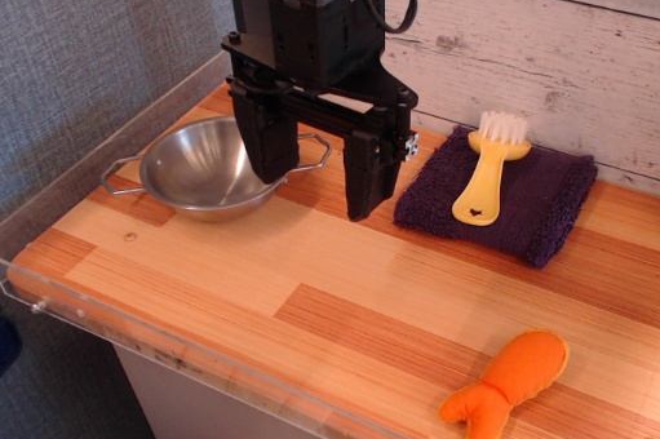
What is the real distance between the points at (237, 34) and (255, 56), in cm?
2.4
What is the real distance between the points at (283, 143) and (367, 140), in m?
0.073
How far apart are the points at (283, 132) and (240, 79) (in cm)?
3.4
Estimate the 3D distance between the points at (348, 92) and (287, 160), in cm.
7.9
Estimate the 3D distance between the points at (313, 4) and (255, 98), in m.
0.064
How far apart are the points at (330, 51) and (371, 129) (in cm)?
3.6
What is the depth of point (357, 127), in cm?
33.5
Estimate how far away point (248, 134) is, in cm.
36.6
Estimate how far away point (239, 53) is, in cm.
34.8
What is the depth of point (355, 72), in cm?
33.3
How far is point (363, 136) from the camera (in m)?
0.326
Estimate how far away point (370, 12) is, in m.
0.333
